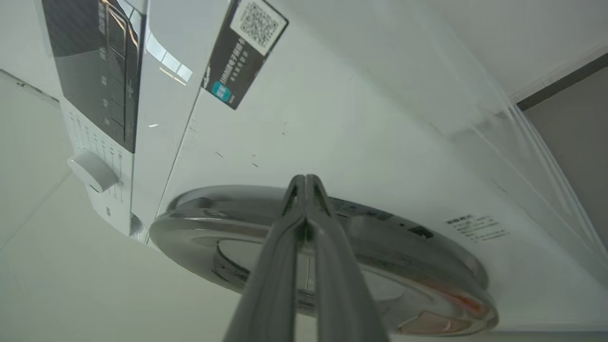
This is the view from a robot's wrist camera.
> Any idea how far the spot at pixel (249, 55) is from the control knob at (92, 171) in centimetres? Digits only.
26.7
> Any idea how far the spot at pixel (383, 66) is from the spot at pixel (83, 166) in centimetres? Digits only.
33.2
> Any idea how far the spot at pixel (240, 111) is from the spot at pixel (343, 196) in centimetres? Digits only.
10.9
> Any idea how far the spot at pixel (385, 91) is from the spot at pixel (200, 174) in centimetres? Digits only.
18.0
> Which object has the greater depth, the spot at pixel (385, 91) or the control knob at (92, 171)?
control knob at (92, 171)
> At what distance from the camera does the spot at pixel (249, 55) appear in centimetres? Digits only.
12.9
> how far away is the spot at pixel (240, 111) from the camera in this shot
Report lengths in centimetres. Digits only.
15.9
